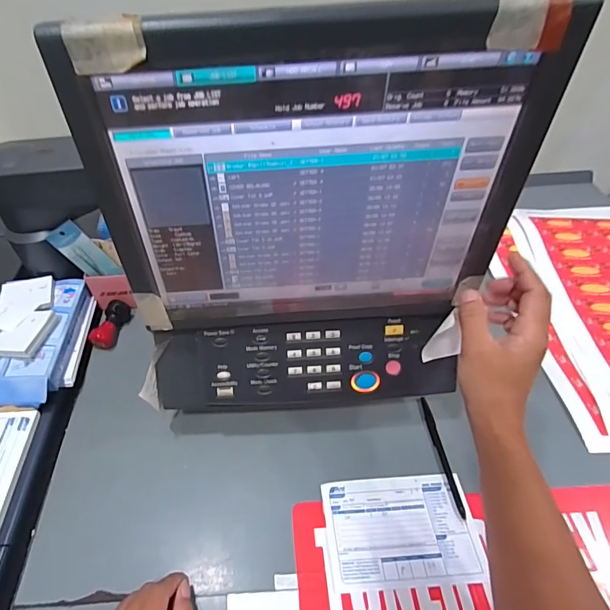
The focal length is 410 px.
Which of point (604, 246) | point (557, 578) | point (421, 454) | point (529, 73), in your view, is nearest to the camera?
point (529, 73)

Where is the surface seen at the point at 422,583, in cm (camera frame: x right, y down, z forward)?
(11.6, 28.3, 44.0)

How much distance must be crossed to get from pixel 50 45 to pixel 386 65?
218 millimetres

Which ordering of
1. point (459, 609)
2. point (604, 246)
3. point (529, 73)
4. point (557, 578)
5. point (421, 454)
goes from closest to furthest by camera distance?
point (529, 73) < point (557, 578) < point (459, 609) < point (421, 454) < point (604, 246)

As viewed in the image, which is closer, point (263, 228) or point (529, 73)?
point (529, 73)

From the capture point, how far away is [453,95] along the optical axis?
300 mm

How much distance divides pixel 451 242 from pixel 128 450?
17.89 inches

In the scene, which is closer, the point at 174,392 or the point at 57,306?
the point at 174,392

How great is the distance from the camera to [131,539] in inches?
18.18

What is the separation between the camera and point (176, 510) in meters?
0.489

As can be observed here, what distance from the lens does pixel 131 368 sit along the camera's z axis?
58.0 centimetres

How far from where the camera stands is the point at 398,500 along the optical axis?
0.491 metres

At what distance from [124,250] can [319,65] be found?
0.223 metres

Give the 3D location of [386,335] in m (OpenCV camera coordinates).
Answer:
(0.088, 0.033, 0.475)

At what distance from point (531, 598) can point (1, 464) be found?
1.810 ft

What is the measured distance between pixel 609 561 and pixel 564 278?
0.428 meters

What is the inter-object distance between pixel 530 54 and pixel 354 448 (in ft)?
1.452

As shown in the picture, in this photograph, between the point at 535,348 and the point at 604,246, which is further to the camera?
the point at 604,246

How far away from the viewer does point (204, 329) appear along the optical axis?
1.479 feet

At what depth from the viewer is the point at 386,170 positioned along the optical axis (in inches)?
13.22

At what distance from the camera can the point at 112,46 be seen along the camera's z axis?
0.243m

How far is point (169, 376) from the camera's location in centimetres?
47.4

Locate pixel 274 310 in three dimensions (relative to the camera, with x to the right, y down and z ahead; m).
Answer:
(-0.036, 0.004, 0.436)
